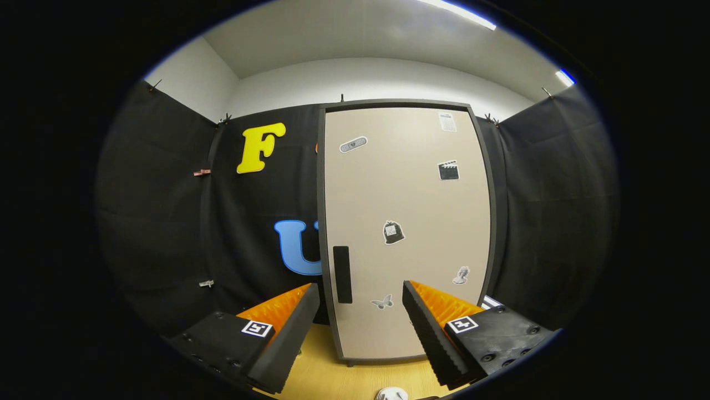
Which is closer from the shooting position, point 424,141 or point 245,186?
point 424,141

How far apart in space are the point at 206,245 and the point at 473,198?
3.578ft

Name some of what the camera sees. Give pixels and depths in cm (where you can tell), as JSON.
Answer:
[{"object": "white shoe", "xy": [391, 394]}, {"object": "pale wooden floor", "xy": [321, 372]}, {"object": "shoe cabinet", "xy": [407, 222], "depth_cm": 33.7}, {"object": "dark vertical handle", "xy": [342, 274], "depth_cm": 34.6}]

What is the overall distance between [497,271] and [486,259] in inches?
28.32

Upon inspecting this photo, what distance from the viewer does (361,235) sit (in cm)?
34.5

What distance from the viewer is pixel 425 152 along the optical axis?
0.337m

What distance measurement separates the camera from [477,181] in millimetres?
319

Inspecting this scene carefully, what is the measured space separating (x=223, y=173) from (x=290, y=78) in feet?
2.721

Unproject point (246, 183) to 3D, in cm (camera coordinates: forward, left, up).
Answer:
(76.7, 55.9, 13.4)

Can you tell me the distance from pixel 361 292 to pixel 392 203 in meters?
0.221

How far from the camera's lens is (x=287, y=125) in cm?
79.7

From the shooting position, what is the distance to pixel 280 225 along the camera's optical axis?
0.770m

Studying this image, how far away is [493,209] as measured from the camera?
0.311 meters

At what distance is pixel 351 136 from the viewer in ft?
1.155

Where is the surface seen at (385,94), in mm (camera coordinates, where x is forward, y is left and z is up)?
(863, -151, 753)

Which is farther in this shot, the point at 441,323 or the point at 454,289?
the point at 454,289

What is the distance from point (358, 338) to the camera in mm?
343

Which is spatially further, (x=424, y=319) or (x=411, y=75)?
(x=411, y=75)
